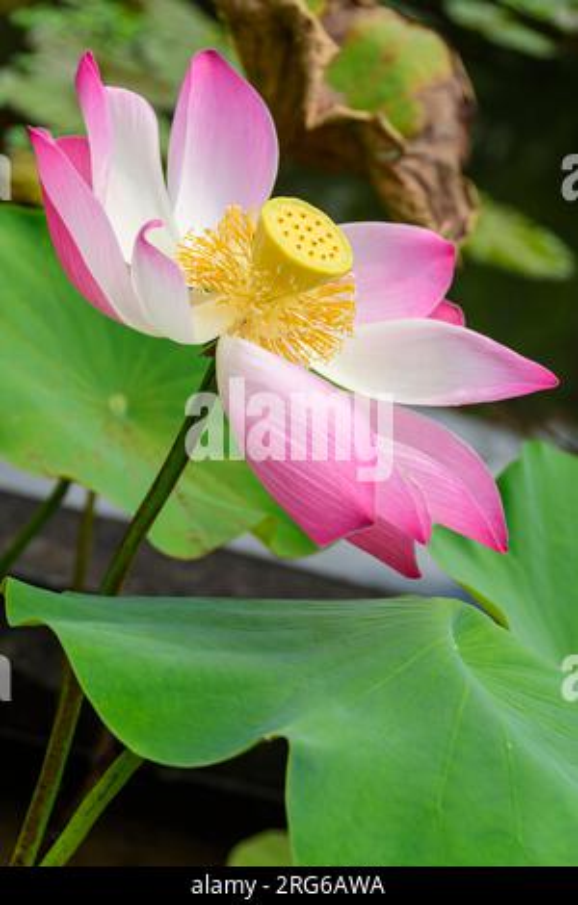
Give your best guess for how wide the yellow seed pod is. Tell me briefly. Measured across, the yellow seed pod comes to 0.032 m.
Quick question, how long is the lotus flower? Tell me briefly. Measured along its longest side, the lotus flower is about 0.196 m.
